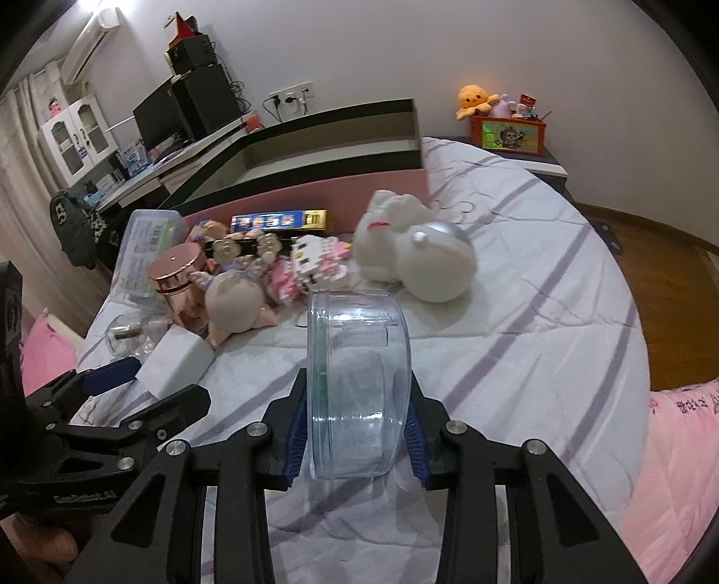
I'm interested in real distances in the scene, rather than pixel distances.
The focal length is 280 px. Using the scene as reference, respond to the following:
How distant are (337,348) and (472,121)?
47.78 inches

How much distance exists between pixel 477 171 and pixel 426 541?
0.935 feet

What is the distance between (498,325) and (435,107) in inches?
52.67

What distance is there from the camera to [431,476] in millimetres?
62

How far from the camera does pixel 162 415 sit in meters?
0.096

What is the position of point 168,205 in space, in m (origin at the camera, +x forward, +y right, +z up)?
(0.254, -0.216, 0.120)

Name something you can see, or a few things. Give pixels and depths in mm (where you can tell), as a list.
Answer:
- clear round container (357, 382)
- orange plush octopus (477, 101): 804 mm
- white plush toy (414, 252): 128 mm
- striped bedspread (539, 351): 113 mm

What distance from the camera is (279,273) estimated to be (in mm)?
169

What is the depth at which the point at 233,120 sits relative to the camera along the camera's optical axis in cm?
109.7

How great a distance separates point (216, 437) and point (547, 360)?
17.4 centimetres

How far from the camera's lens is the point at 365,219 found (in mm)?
150

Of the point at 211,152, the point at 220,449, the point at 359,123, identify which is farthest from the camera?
the point at 211,152

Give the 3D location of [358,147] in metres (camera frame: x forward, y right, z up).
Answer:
(0.330, 0.006, 0.217)

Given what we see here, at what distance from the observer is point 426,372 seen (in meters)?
0.124

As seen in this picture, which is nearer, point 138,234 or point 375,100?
point 138,234

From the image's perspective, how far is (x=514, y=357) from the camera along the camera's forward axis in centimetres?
11.5

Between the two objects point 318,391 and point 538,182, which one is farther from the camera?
point 538,182

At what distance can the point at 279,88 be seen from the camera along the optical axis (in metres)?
1.062
